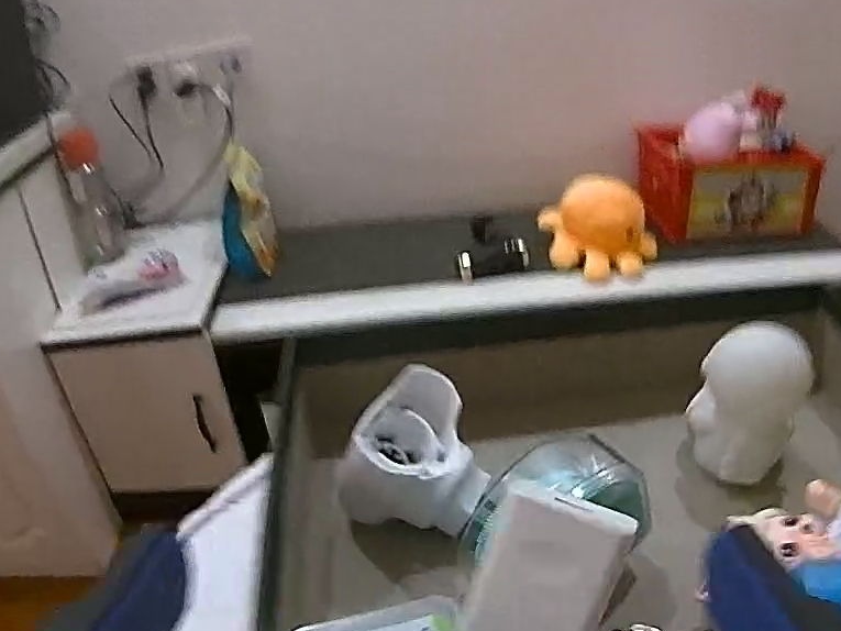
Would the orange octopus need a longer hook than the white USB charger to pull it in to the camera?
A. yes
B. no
A. yes
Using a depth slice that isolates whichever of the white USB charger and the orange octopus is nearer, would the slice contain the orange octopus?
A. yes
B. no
B. no
